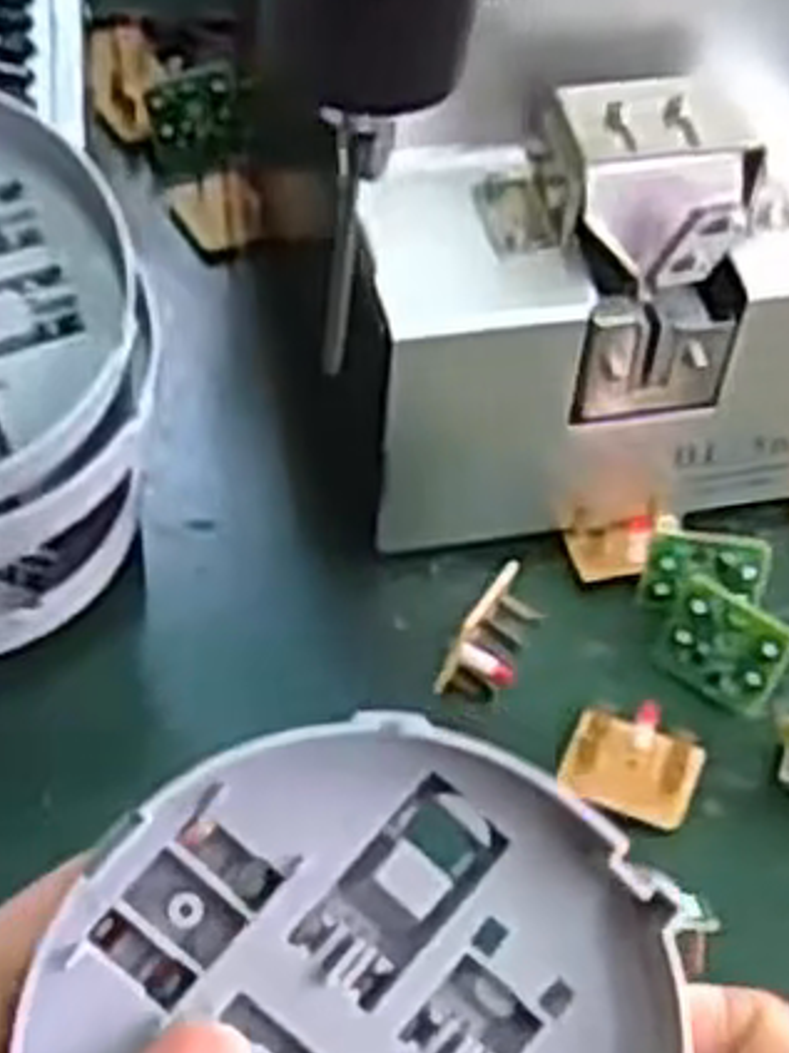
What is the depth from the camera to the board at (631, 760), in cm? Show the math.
Edges: (569, 735), (698, 786)
Real size across the view ≈ 3.2 cm
Apparent size = sqrt((698 - 569)^2 + (786 - 735)^2) = 139 px
Focal length ≈ 1750 px
Distance from the camera = focal length * real size / apparent size = 1750 * 3.2 / 139 = 40.3 cm
